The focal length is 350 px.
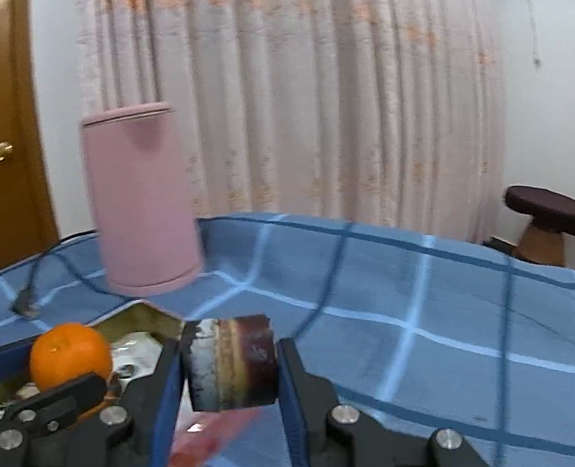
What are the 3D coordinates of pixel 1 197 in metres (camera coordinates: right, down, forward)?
(-0.874, -0.137, 0.816)

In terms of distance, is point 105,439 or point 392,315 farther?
point 392,315

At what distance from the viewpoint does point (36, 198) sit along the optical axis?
894mm

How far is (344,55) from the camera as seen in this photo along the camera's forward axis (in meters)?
1.28

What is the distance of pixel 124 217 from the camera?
37.4 centimetres

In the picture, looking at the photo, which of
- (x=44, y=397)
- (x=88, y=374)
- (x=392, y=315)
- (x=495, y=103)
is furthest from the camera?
(x=495, y=103)

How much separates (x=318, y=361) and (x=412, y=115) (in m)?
1.55

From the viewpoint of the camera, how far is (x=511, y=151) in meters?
2.10

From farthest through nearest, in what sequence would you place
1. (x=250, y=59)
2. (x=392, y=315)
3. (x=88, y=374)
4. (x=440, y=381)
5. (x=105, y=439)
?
(x=250, y=59), (x=392, y=315), (x=440, y=381), (x=88, y=374), (x=105, y=439)

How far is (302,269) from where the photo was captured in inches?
16.53

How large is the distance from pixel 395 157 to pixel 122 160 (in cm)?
135.9

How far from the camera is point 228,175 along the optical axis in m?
1.13

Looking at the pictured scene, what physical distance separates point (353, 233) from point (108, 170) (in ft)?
0.98

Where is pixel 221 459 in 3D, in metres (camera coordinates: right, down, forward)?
(-0.039, 0.151, 0.194)

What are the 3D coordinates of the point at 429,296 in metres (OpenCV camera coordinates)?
(0.156, 0.064, 0.354)

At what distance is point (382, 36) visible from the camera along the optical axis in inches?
51.97

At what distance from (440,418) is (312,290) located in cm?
21.3

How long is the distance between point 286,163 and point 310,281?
0.94 metres

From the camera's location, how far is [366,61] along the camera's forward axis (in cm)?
127.0

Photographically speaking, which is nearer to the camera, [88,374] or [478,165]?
[88,374]

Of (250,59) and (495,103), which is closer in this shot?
(250,59)

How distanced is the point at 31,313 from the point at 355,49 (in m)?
1.38

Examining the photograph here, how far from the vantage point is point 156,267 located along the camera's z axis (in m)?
0.40
